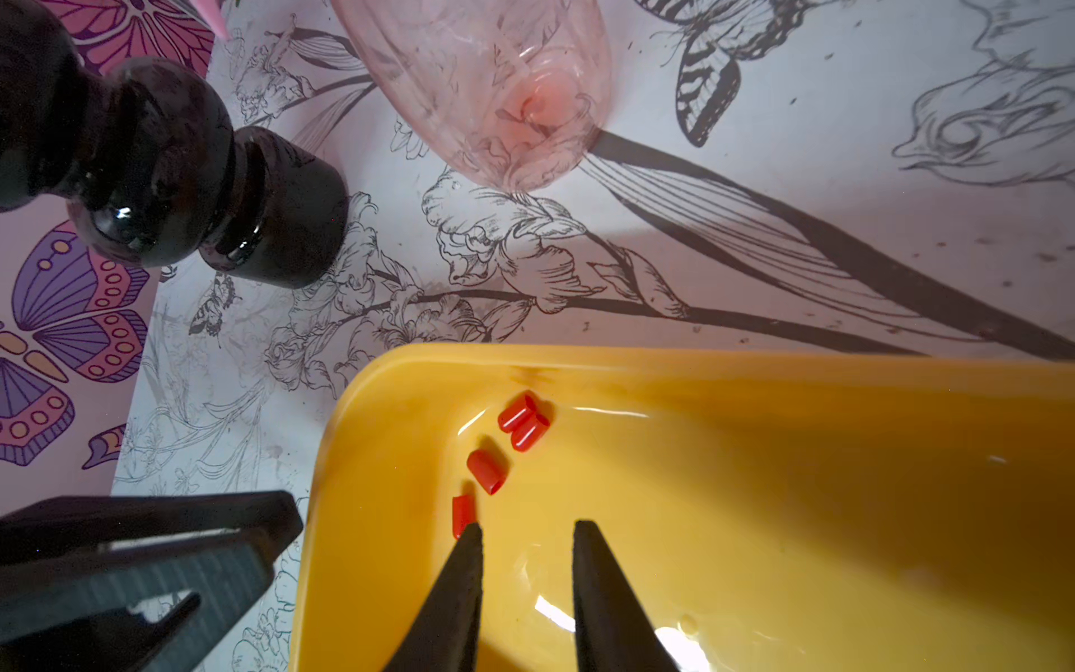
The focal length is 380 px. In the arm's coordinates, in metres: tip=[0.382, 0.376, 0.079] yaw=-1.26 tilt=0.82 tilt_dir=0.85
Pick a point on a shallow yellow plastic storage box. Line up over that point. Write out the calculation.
Shallow yellow plastic storage box: at (830, 509)
Spot straight below the gripper: (606, 500)
Error right in the picture ≈ 0.071 m
Error up in the picture ≈ 0.005 m (measured parallel to the ground, though from here the point appears below the landing spot)
Picture right, in the arm's axes = (cos(yaw), sin(yaw)) = (cos(-1.26), sin(-1.26)) = (0.306, -0.952)
Picture up, in the arm's axes = (-sin(yaw), cos(yaw)) = (0.952, 0.306)
Move = error right × picture right + error up × picture up = 0.071 × (0.306, -0.952) + 0.005 × (0.952, 0.306) = (0.026, -0.066) m
Goal = tip + move = (0.382, 0.376) + (0.026, -0.066) = (0.408, 0.310) m
Distance to move = √(0.026² + (-0.066)²) = 0.071 m
Lined up already (within 0.02 m)? 0.071 ≥ 0.02, so no
